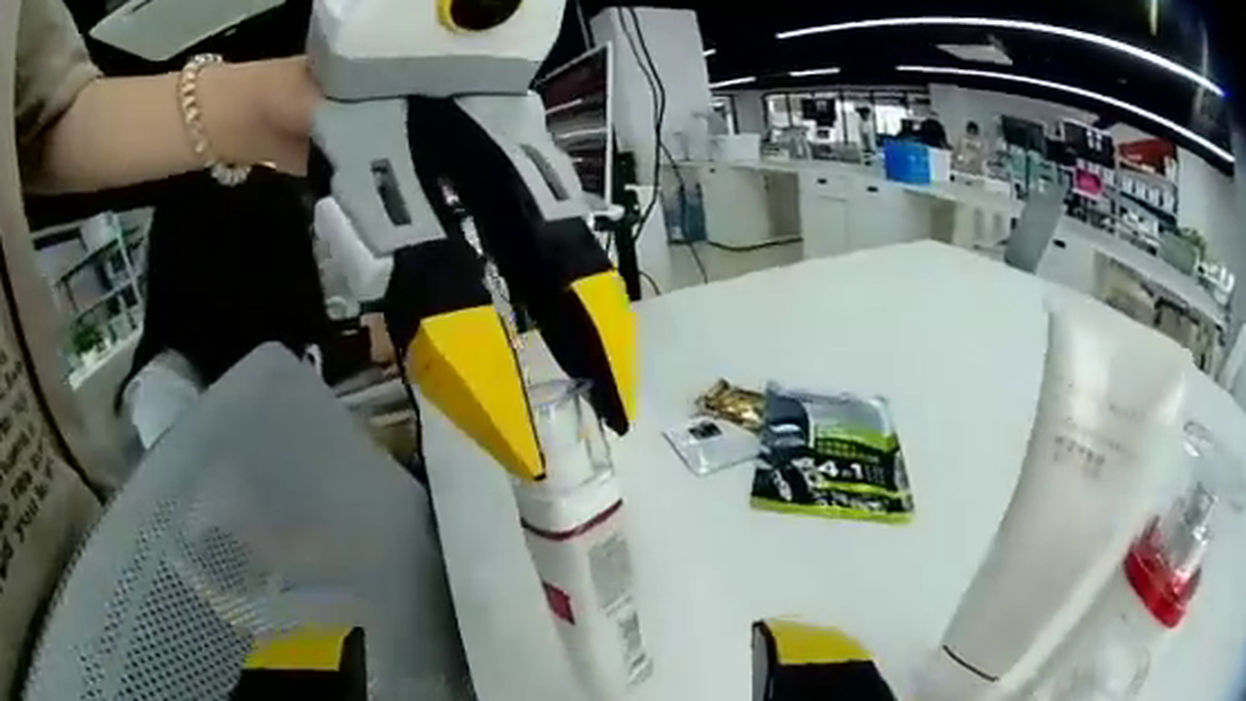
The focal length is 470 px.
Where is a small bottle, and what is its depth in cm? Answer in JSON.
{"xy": [571, 511], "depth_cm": 13.6}
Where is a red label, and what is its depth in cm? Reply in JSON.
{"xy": [560, 605], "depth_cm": 15.2}
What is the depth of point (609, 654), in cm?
15.9
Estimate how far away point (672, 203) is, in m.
3.673
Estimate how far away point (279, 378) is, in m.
0.285
